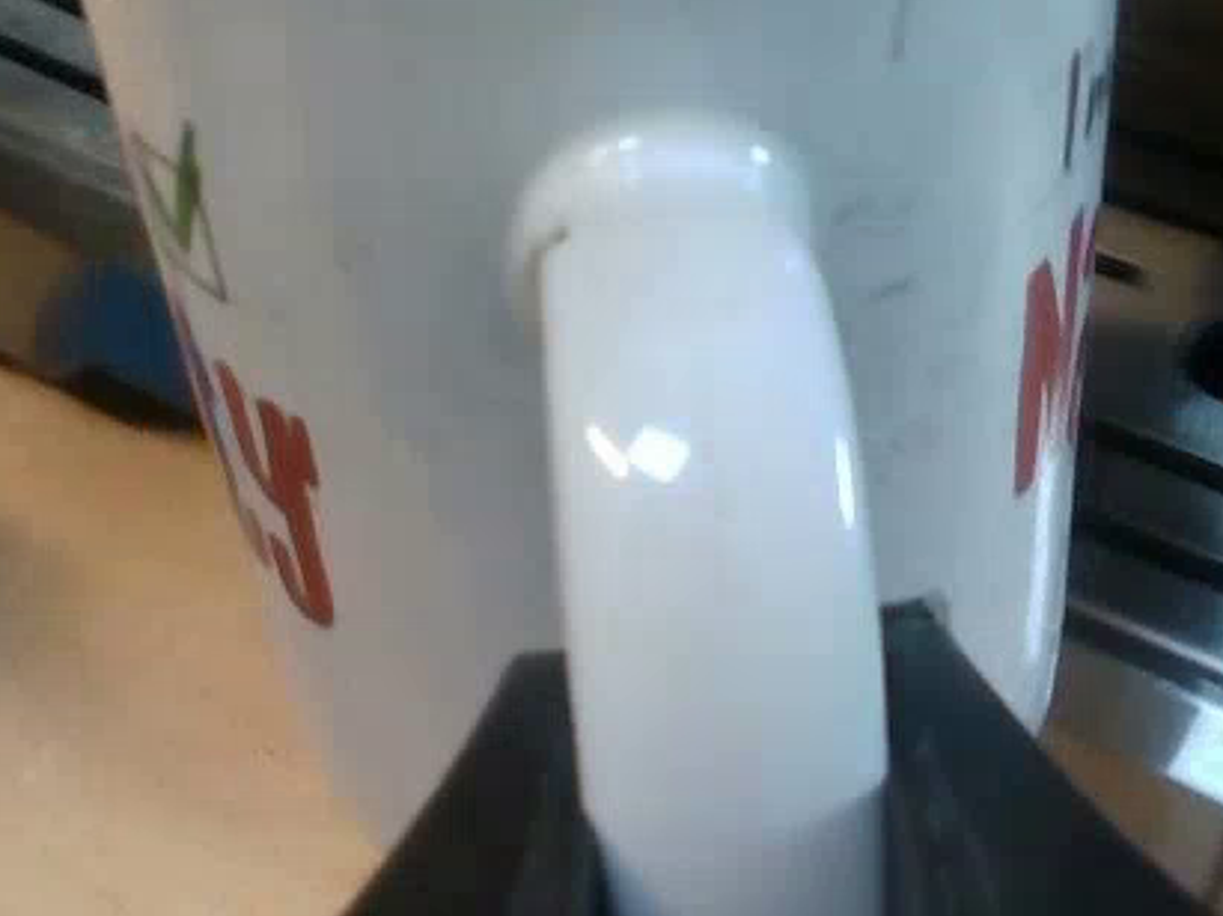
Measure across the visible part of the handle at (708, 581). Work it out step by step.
True size ≈ 1.6 cm
Endpoints: (562, 599), (872, 562)
Size in the image = √((872 - 562)² + (599 - 562)²) = 312 px
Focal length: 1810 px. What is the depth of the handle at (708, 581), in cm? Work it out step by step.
Depth = focal length · true size / size in the image = 1810 · 1.6 / 312 = 9.3 cm
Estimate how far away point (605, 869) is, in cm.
9.1
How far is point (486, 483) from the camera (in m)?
0.13
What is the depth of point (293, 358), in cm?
13.2
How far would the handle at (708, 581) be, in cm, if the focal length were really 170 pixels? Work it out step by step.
Depth = focal length · true size / size in the image = 170 · 1.6 / 312 = 0.9 cm
